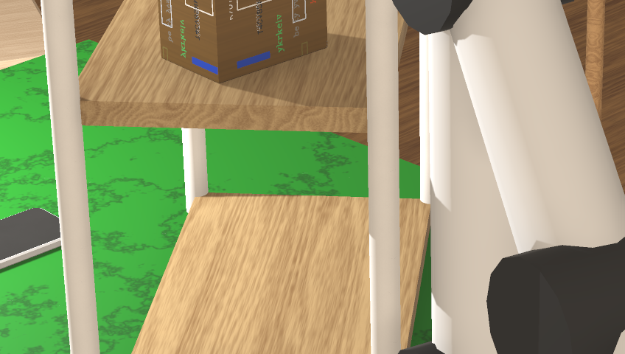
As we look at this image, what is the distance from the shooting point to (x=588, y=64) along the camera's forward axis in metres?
3.38

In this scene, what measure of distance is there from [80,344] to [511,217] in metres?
0.40

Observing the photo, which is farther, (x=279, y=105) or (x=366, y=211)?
(x=366, y=211)

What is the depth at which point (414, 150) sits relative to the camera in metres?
3.55

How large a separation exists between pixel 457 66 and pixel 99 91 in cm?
27.2

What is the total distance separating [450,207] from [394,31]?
0.12 m

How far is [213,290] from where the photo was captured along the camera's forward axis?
174.2 centimetres

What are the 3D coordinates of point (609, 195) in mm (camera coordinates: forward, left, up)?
(1195, -168, -11)

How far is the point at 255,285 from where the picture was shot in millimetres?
1749

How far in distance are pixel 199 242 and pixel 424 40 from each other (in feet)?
0.86

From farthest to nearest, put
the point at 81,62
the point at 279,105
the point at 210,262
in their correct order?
1. the point at 81,62
2. the point at 210,262
3. the point at 279,105

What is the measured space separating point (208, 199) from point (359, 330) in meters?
0.28

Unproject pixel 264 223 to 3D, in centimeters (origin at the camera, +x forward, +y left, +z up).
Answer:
(185.4, 4.2, -4.1)

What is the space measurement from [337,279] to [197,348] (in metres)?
0.16

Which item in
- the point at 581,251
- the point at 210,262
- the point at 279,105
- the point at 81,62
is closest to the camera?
the point at 581,251

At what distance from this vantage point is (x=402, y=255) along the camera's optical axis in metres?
1.79

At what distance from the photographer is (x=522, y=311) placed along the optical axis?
3.872ft

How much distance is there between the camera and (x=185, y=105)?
1.40 metres

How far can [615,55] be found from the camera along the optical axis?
3.92 metres

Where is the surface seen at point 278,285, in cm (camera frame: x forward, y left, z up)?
(174.7, 2.8, -9.0)

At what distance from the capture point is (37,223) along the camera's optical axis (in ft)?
6.20
